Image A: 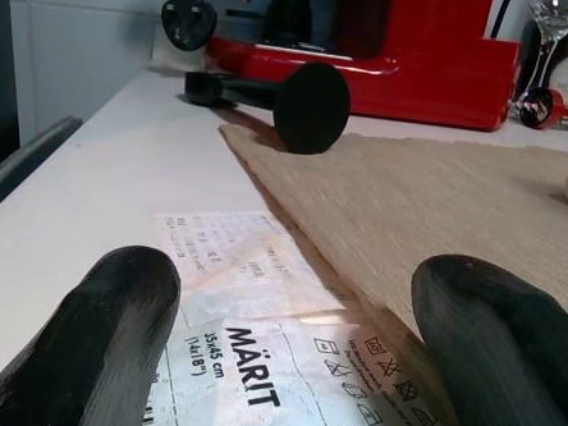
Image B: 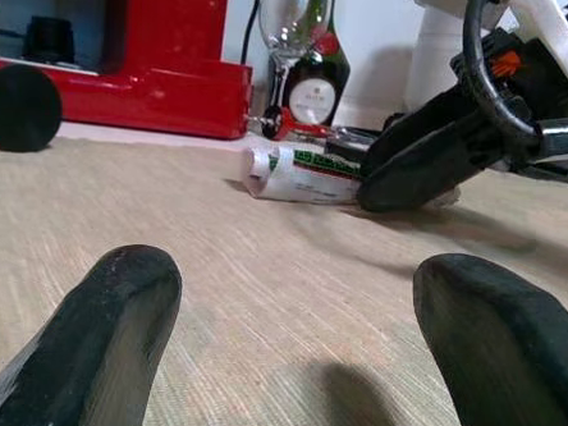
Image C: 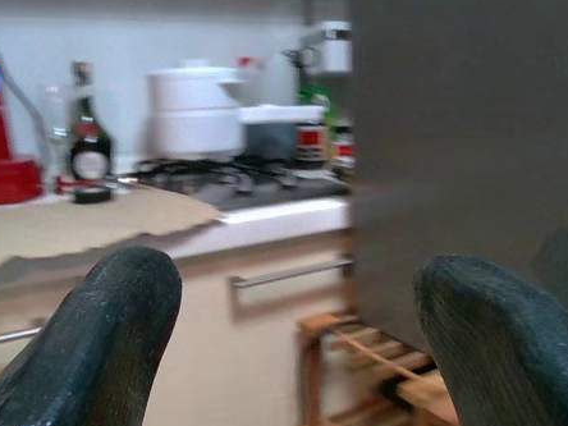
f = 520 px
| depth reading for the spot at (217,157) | 1.011 m |
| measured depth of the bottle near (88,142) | 0.991 m |
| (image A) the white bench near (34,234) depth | 0.157 m |
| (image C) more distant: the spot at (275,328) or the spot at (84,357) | The spot at (275,328) |
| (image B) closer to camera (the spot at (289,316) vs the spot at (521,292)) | The spot at (521,292) |
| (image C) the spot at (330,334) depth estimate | 0.794 m |
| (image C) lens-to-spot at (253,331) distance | 0.751 m |
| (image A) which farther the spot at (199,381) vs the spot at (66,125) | The spot at (66,125) |
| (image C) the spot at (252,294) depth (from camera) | 0.739 m |
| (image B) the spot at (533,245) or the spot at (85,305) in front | The spot at (85,305) |
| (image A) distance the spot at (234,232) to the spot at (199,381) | 0.082 m |
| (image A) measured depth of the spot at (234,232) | 0.181 m |
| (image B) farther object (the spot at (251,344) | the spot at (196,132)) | The spot at (196,132) |
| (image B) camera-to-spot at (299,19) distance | 0.598 m |
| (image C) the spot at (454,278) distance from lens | 0.092 m |
